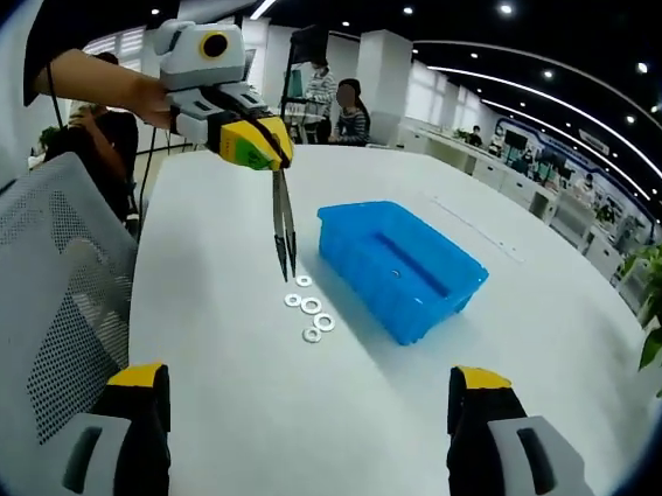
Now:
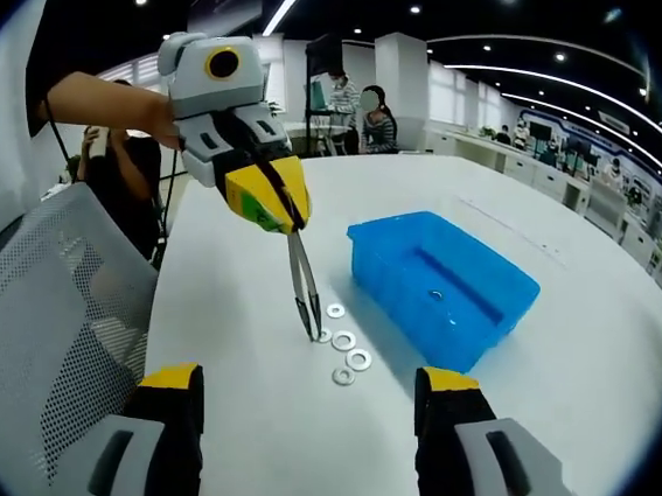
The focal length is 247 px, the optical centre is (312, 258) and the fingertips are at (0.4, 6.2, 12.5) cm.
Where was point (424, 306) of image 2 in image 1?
[383, 281]
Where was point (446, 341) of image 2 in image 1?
[401, 312]
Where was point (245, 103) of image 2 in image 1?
[230, 80]
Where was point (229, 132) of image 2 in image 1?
[218, 101]
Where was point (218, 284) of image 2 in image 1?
[195, 249]
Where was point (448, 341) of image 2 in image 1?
[403, 312]
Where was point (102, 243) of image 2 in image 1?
[87, 212]
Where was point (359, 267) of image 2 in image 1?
[325, 245]
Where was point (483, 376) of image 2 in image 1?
[435, 345]
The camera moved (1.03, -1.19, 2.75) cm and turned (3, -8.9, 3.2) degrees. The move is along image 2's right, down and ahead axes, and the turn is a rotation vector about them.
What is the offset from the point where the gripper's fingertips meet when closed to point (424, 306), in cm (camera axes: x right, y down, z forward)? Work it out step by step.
Same point in image 1: (383, 281)
Lens distortion: too large to triangulate
Depth by eye ≈ 15.7 cm
Right of the camera ≈ 7.8 cm
Down from the camera ≈ 3.3 cm
From the fingertips = (right, down, depth) − fingertips = (7.8, 3.3, 15.7) − (0.4, 6.2, 12.5) = (7.4, -2.9, 3.2) cm
Between the fingers? no
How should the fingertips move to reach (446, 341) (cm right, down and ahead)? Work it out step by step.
Same point in image 1: (401, 312)
Lens distortion: too large to triangulate
Depth by eye ≈ 14.0 cm
Right of the camera ≈ 8.9 cm
Down from the camera ≈ 5.5 cm
From the fingertips = (right, down, depth) − fingertips = (8.9, 5.5, 14.0) − (0.4, 6.2, 12.5) = (8.5, -0.7, 1.5) cm
Between the fingers? no
